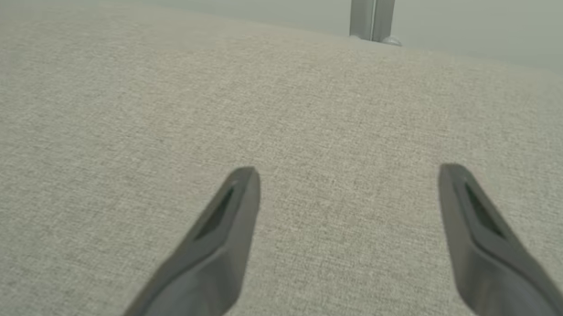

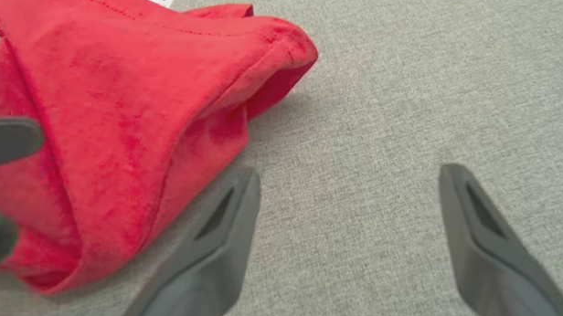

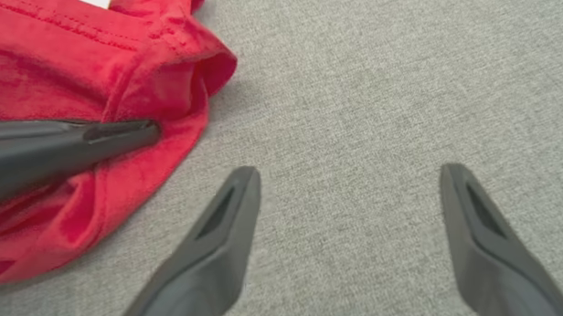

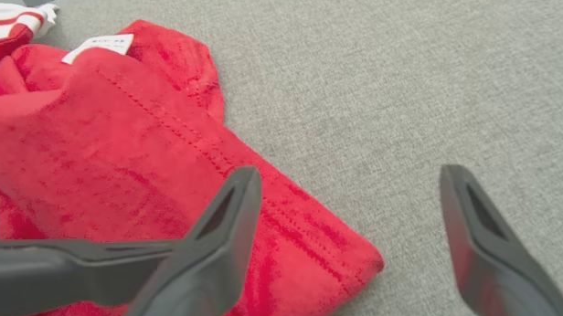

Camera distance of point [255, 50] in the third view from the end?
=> 7.2 inches.
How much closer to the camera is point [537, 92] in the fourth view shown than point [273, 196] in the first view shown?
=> 1.8 inches.
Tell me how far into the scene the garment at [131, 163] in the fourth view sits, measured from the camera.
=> 6.2 inches.
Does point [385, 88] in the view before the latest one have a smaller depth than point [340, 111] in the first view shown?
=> Yes.
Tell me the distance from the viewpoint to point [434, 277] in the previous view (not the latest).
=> 5.7 inches.
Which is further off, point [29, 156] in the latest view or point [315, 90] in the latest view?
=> Point [315, 90] in the latest view.
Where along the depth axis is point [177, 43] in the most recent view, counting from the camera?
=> 10.2 inches.
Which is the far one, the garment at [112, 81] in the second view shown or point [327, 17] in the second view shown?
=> Point [327, 17] in the second view shown.
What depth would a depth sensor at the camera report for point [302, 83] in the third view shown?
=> 8.2 inches.
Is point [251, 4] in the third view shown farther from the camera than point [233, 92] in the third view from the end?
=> Yes.
